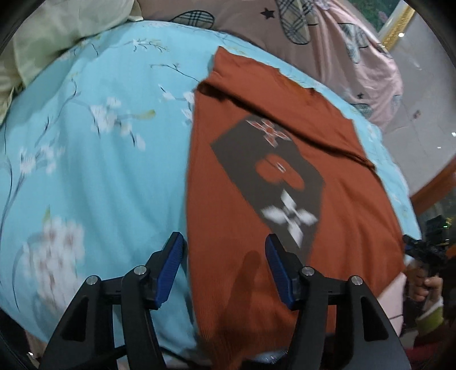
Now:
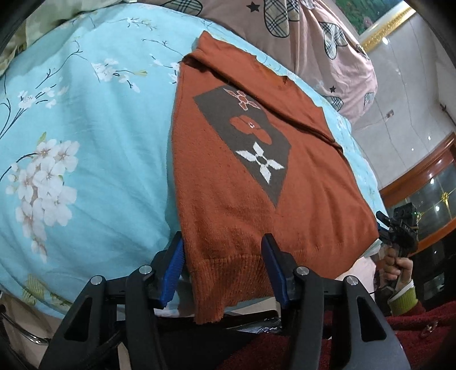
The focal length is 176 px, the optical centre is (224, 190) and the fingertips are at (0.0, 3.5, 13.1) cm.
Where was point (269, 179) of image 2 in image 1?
[300, 241]
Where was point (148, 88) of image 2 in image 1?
[156, 137]
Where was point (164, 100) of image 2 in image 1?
[175, 153]
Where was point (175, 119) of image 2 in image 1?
[189, 184]
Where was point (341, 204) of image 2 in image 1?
[374, 242]
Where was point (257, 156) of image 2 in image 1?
[288, 212]
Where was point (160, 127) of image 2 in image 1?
[170, 197]
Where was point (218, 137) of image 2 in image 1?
[241, 198]
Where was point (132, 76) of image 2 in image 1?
[136, 122]
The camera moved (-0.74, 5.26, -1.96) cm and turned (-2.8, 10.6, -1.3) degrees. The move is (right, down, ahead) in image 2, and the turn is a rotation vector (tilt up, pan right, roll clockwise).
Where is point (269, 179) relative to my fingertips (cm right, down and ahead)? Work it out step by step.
Match in image 1: (300, 241)
Lens distortion: too large to triangulate
Depth by eye ≈ 18.3 cm
Right of the camera = (x − centre x) × depth / focal length = (269 − 224) × 18.3 / 176 = 4.7 cm
Down from the camera = (y − centre y) × depth / focal length = (179 − 190) × 18.3 / 176 = -1.1 cm
From the fingertips = (right, down, depth) − fingertips = (4.7, -1.1, 18.3) − (0.0, 3.5, 13.1) = (4.7, -4.6, 5.2) cm
If I closed now, would that point be between the fingertips? no
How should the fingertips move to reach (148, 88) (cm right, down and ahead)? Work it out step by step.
Match in image 1: (156, 137)
Lens distortion: too large to triangulate
Depth by eye ≈ 15.5 cm
Right of the camera ≈ -8.3 cm
Down from the camera ≈ -11.1 cm
From the fingertips = (right, down, depth) − fingertips = (-8.3, -11.1, 15.5) − (0.0, 3.5, 13.1) = (-8.3, -14.6, 2.4) cm
If I closed now, would that point be between the fingertips? no
